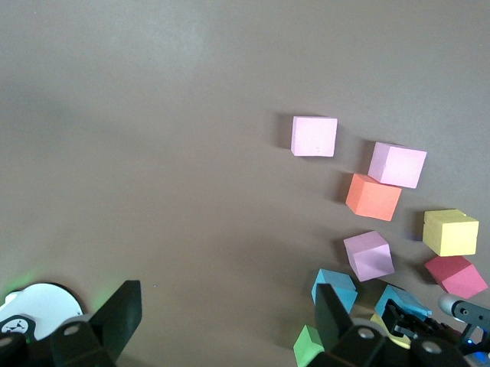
Q1. Ignoring left-right and up-down, how far ahead of the fingers along the tool axis is the purple block near (396,164)? Tell me briefly.
A1. About 31.9cm along the axis.

Q2. Should the end effector go left or right so it's aligned with the purple block near (396,164)? Tell me briefly.
A2. Pretty sure it's right.

Q3. in my own camera frame should I move up or down so I'm pointing straight at the purple block near (396,164)
Tell me briefly.
A3. It's up.

